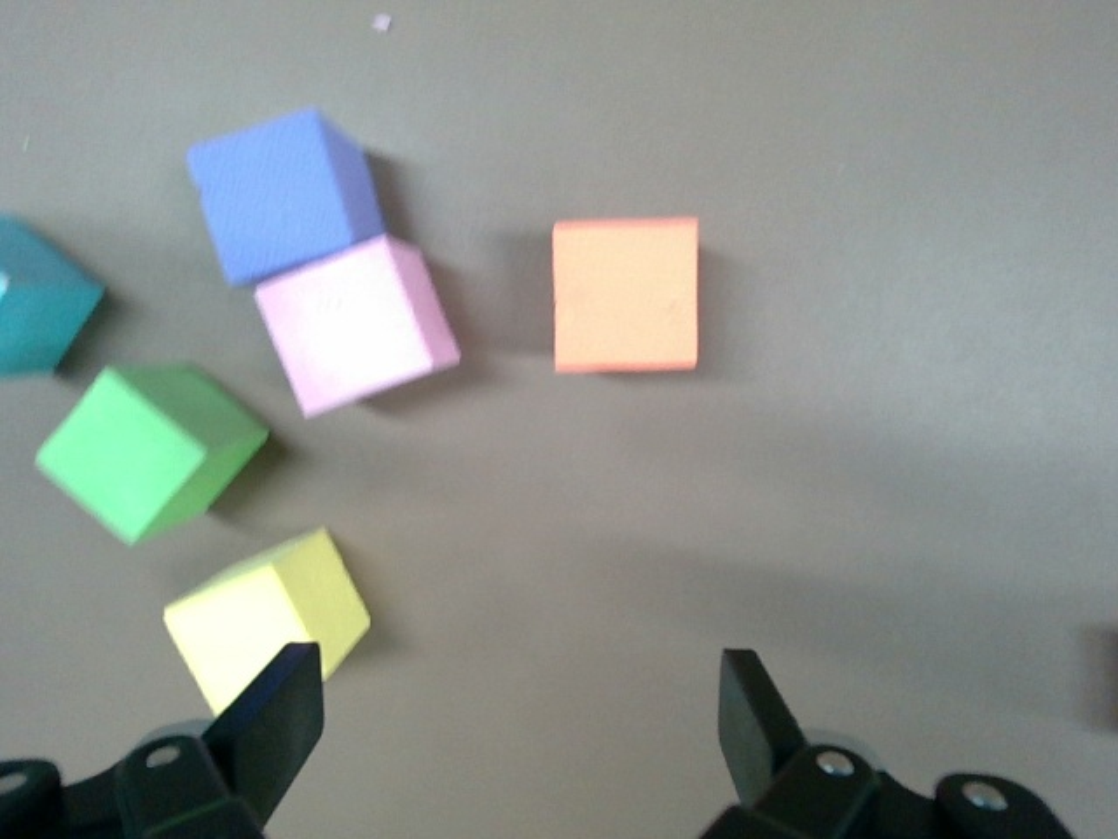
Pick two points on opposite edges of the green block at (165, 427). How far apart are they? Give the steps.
Real size ~ 8.8 cm
Opposite edges: (92, 514), (210, 375)
Size in pixels = sqrt((210 - 92)**2 + (514 - 375)**2) = 182 px
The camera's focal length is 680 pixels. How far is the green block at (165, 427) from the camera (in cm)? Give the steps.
Distance = focal length * real size / size in pixels = 680 * 8.8 / 182 = 32.9 cm
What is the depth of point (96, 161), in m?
0.346
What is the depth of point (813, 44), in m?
0.318
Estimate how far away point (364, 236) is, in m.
0.303
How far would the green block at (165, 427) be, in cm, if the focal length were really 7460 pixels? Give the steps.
Distance = focal length * real size / size in pixels = 7460 * 8.8 / 182 = 360.7 cm
